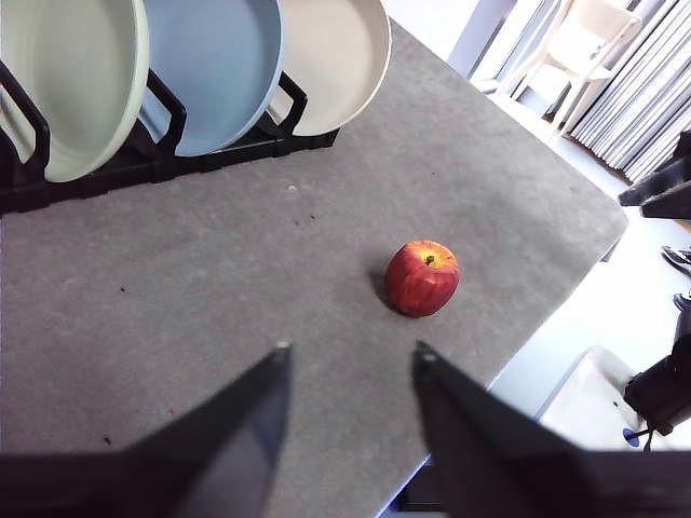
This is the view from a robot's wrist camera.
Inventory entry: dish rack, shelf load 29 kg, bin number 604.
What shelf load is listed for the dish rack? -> 29 kg
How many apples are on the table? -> One apple
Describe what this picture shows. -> A gripper's blurry fingers reach over a grey table with a red apple on it and colored plates standing in a black rack.
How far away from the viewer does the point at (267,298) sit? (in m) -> Approx. 0.44 m
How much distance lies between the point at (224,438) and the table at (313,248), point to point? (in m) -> Approx. 0.43 m
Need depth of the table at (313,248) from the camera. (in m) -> Approx. 0.51 m
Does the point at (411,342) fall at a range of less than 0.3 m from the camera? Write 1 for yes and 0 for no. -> 0
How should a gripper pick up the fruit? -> Grip its sides gently to avoid bruising.
